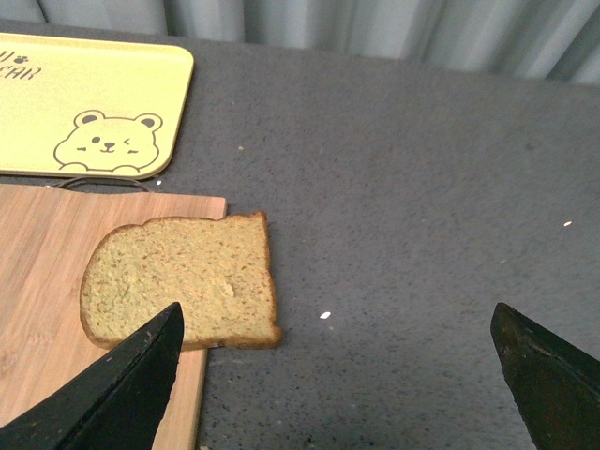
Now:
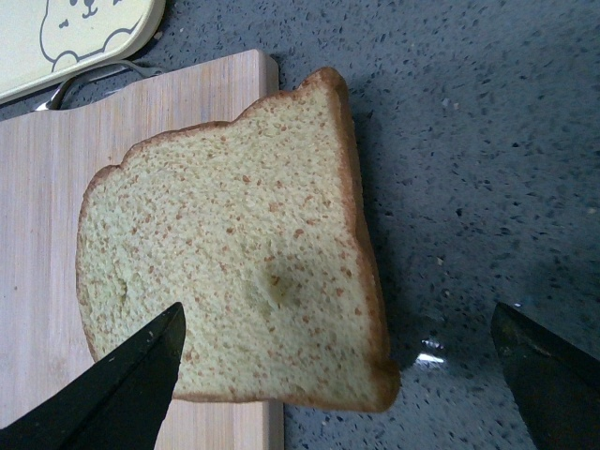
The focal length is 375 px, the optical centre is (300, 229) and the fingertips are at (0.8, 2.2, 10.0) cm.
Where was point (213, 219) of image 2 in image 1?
[200, 257]
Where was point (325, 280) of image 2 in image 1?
[254, 287]
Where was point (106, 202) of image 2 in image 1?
[124, 241]
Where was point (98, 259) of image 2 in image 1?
[109, 270]
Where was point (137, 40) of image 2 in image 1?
[148, 174]
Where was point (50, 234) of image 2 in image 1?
[33, 261]
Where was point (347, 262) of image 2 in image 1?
[264, 280]
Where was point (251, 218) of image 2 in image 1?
[222, 259]
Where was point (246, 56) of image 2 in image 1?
[218, 199]
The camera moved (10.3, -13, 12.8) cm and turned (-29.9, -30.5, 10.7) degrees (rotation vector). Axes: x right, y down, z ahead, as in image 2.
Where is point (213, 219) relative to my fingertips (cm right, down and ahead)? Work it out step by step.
Same point in image 1: (200, 257)
Lens distortion: small
Without the rotation = (200, 257) rotated by (29.9, 30.5, -10.7) degrees = (396, 45)
Shift in x = 396 − 213 = 183 px
Pixels from centre = 396 − 300 = 96 px
Depth = (focal length × move right − pixels from centre × move ahead) ÷ shift = (375 × 10.3 − 96 × 12.8) ÷ 183 = (3862.5 − 1228.8) ÷ 183 = 2633.7 ÷ 183 = 14.4 cm
Right of the camera = (x − centre x) × depth ÷ focal length = (213 − 300) × 14.4 ÷ 375 = -3.3 cm
Down from the camera = (y − centre y) × depth ÷ focal length = (219 − 229) × 14.4 ÷ 375 = -0.4 cm
Offset = (right, down, depth) − fingertips = (-3.3, -0.4, 14.4) − (0.8, 2.2, 10.0) = (-4.1, -2.6, 4.4) cm
If I closed now, would that point be between the fingertips? no
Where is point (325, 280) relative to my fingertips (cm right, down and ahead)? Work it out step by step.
Same point in image 1: (254, 287)
Lens distortion: small
Without the rotation = (254, 287) rotated by (29.9, 30.5, -10.7) degrees = (463, 63)
Shift in y = 63 − 280 = -217 px
Pixels from centre = 63 − 229 = -166 px
Depth = (focal length × move down − pixels from centre × move ahead) ÷ shift = (375 × (-13) − (-166) × 12.8) ÷ (-217) = (-4875 − (-2124.8)) ÷ (-217) = -2750.2 ÷ (-217) = 12.7 cm
Right of the camera = (x − centre x) × depth ÷ focal length = (325 − 300) × 12.7 ÷ 375 = 0.8 cm
Down from the camera = (y − centre y) × depth ÷ focal length = (280 − 229) × 12.7 ÷ 375 = 1.7 cm
Offset = (right, down, depth) − fingertips = (0.8, 1.7, 12.7) − (0.8, 2.2, 10.0) = (0.0, -0.5, 2.7) cm
If I closed now, would that point be between the fingertips? no
